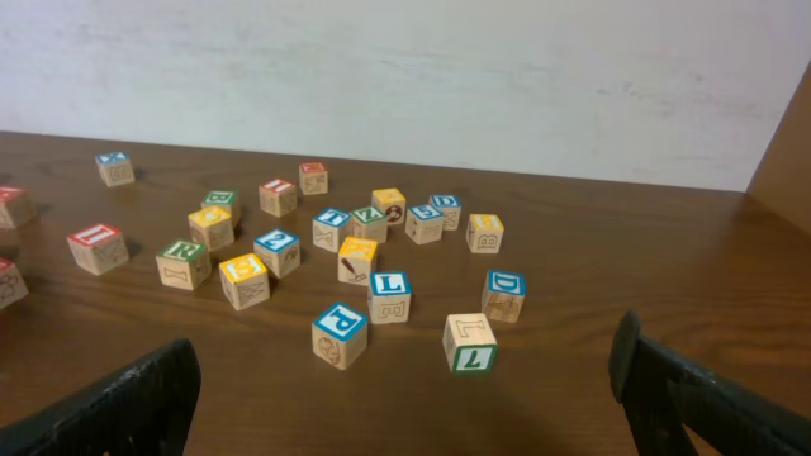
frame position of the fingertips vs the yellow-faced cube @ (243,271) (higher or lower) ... Lower
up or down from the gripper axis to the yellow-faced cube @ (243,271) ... Down
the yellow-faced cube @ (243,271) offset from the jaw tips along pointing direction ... 8.4 in
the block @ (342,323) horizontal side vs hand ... Left
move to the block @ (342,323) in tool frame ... 1.7 in to the left / 4.3 in down / 6.3 in forward
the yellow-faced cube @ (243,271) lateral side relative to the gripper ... Left
